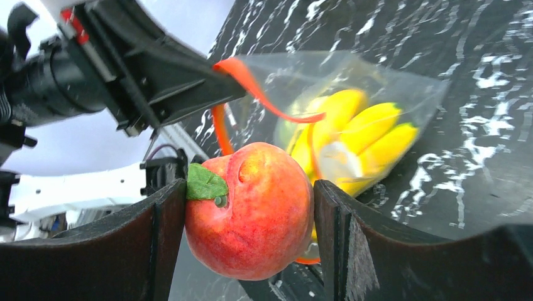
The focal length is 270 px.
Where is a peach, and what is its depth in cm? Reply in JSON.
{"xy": [249, 235], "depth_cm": 11.8}
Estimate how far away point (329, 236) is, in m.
0.111
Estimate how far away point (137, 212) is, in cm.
9.3
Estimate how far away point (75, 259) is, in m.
0.056
